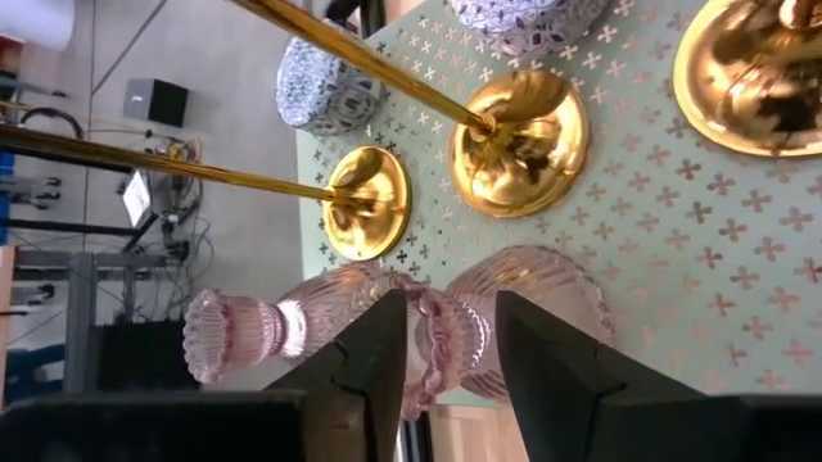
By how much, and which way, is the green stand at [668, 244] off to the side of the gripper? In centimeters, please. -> 8.0 right
